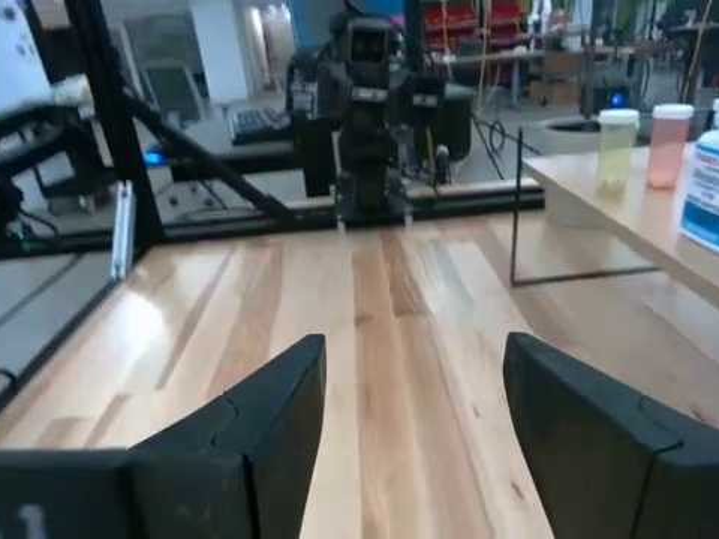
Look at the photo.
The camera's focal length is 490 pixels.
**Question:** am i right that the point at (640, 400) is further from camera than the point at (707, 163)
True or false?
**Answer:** false

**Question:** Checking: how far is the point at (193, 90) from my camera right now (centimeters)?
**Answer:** 409.4 centimeters

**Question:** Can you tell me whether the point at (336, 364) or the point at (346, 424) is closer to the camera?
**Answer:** the point at (346, 424)

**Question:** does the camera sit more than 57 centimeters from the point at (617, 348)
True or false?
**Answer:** false

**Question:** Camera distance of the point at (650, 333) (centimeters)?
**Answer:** 45.4 centimeters

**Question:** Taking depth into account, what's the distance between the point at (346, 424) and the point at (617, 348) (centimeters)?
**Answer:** 25.7 centimeters

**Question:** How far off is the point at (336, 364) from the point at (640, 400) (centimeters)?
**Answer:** 40.2 centimeters

